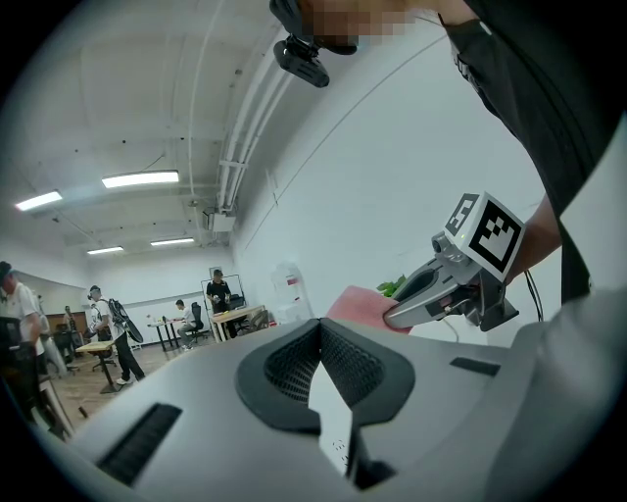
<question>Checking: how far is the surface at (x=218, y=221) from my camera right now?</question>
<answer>3.12 m from the camera.</answer>
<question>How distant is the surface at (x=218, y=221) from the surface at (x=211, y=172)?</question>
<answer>My estimate is 1.14 m.</answer>
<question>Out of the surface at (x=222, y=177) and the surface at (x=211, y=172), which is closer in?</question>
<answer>the surface at (x=222, y=177)</answer>
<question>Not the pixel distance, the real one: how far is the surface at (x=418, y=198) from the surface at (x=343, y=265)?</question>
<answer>Straight line: 0.72 m.</answer>
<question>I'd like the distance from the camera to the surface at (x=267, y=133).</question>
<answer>Roughly 2.03 m.</answer>
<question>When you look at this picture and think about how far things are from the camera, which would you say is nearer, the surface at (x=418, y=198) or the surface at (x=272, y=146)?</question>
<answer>the surface at (x=418, y=198)</answer>
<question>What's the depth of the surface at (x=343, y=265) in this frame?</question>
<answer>The surface at (x=343, y=265) sits about 1.19 m away.</answer>
